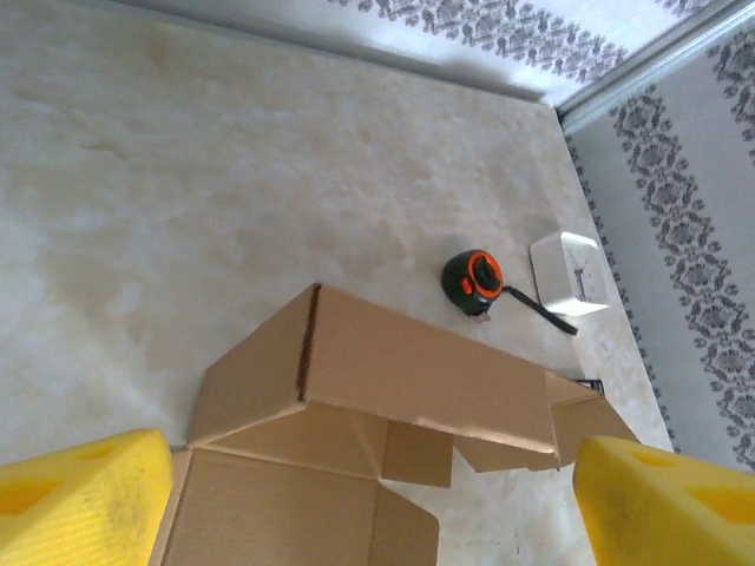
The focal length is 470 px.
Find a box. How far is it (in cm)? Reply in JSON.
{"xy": [347, 394], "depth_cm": 18.3}
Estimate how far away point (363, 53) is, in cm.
49.2
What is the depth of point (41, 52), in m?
0.305
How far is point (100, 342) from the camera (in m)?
0.277
